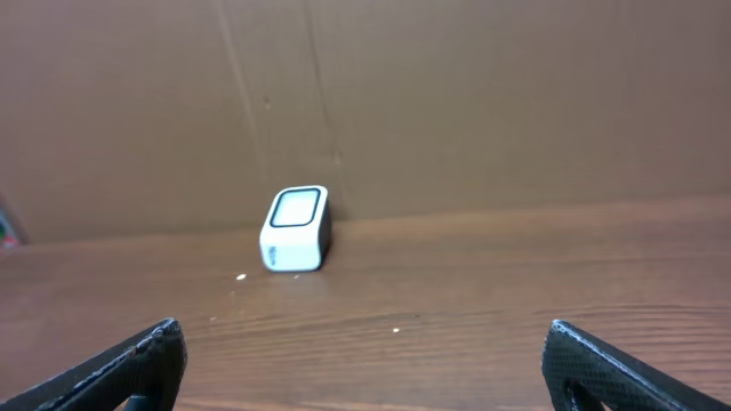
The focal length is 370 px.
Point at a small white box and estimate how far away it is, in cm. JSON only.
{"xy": [298, 224], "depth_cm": 54.3}
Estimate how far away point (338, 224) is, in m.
0.672
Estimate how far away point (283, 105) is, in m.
0.624
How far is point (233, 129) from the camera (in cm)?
65.9
